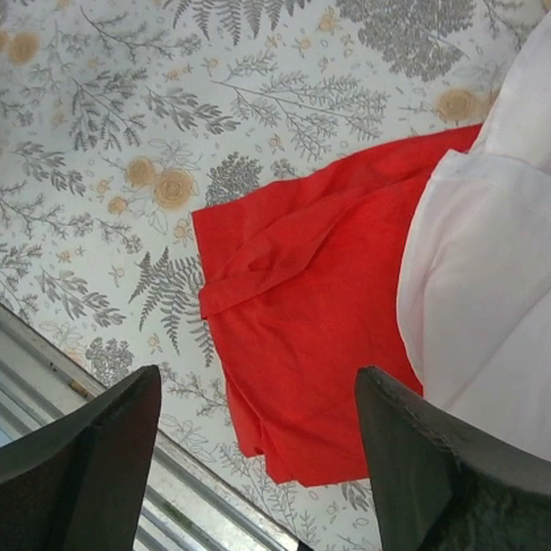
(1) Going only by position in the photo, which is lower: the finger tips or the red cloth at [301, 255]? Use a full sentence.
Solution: In the photo, the finger tips appear lower than the red cloth at [301, 255].
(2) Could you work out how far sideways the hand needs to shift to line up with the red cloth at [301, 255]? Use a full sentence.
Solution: The TCP must translate sideways to align with the red cloth, by 32 millimetres right.
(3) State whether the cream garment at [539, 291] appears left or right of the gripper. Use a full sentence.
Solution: Aligning the TCP with the cream garment at [539, 291] requires a shift to the right.
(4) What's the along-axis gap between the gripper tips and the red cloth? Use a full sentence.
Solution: Depth-wise, along the approach, the red cloth lies in front of the fingers by 205 millimetres.
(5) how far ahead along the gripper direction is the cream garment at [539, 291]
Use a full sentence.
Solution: Counting only the direction the gripper points, the cream garment at [539, 291] is ahead of the jaw tips by 136 millimetres.
